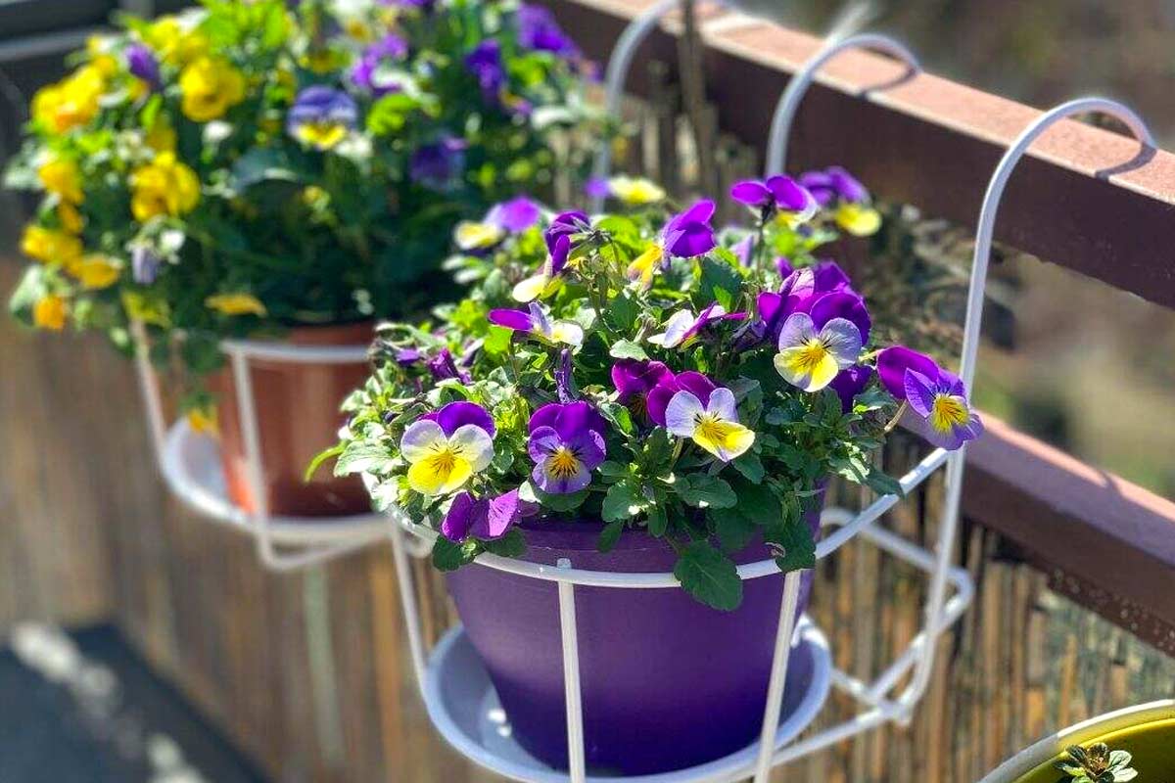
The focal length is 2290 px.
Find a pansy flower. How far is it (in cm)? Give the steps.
Pixel: (929, 395)
Edges: (885, 350), (971, 439)
Size in the image = √((971 - 885)² + (439 - 350)²) = 124 px
Actual size ≈ 5.3 cm
Distance = focal length × actual size / size in the image = 2290 × 5.3 / 124 = 97.9 cm
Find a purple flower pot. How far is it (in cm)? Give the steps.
Pixel: (628, 653)
Edges: (462, 621), (800, 688)
Size in the image = √((800 - 462)² + (688 - 621)²) = 345 px
Actual size ≈ 15.6 cm
Distance = focal length × actual size / size in the image = 2290 × 15.6 / 345 = 103.5 cm
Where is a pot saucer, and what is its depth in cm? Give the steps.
Pixel: (216, 505)
Edges: (163, 460), (381, 535)
Size in the image = √((381 - 163)² + (535 - 460)²) = 231 px
Actual size ≈ 13.6 cm
Distance = focal length × actual size / size in the image = 2290 × 13.6 / 231 = 134.8 cm
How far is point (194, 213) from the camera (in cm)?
126.3
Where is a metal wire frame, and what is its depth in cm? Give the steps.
Pixel: (258, 523)
Edges: (140, 323), (325, 560)
Size in the image = √((325 - 140)² + (560 - 323)²) = 301 px
Actual size ≈ 17.3 cm
Distance = focal length × actual size / size in the image = 2290 × 17.3 / 301 = 131.6 cm
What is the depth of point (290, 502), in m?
1.319
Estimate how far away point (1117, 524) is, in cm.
113.4
